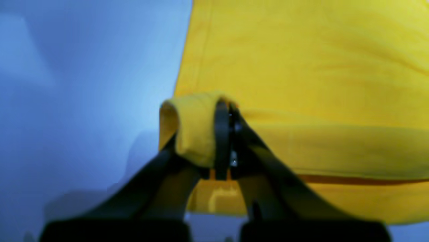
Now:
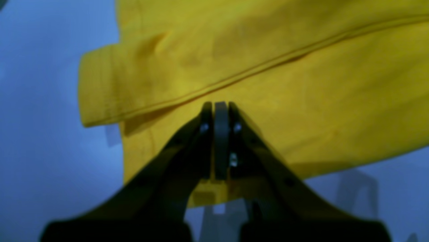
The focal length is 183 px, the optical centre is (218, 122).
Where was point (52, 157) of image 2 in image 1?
[103, 191]
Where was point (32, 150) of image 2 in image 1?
[82, 176]
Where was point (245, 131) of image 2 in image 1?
on the gripper
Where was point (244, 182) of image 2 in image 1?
on the gripper
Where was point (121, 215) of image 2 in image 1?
on the gripper
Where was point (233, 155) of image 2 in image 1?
on the gripper
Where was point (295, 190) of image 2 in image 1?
on the gripper
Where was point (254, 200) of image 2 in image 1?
on the gripper
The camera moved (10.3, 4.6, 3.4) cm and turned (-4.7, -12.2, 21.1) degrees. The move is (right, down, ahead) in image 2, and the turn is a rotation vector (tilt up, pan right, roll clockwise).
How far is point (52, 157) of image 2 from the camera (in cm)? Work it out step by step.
Same point in image 1: (103, 191)
Lens distortion: small
With the camera's turn undone = (103, 191) rotated by (4.7, 12.2, -21.1) degrees = (179, 195)
Shift in x = 179 - 52 = 127 px
Pixels from centre = 179 - 218 = -39 px
Depth = (focal length × move right - pixels from centre × move ahead) / shift = (183 × 10.3 - (-39) × 3.4) / 127 = (1884.9 - (-132.6)) / 127 = 2017.5 / 127 = 15.9 cm
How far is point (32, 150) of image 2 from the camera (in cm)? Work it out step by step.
Same point in image 1: (82, 176)
Lens distortion: small
With the camera's turn undone = (82, 176) rotated by (4.7, 12.2, -21.1) degrees = (158, 188)
Shift in x = 158 - 32 = 126 px
Pixels from centre = 158 - 218 = -60 px
Depth = (focal length × move right - pixels from centre × move ahead) / shift = (183 × 10.3 - (-60) × 3.4) / 126 = (1884.9 - (-204)) / 126 = 2088.9 / 126 = 16.6 cm
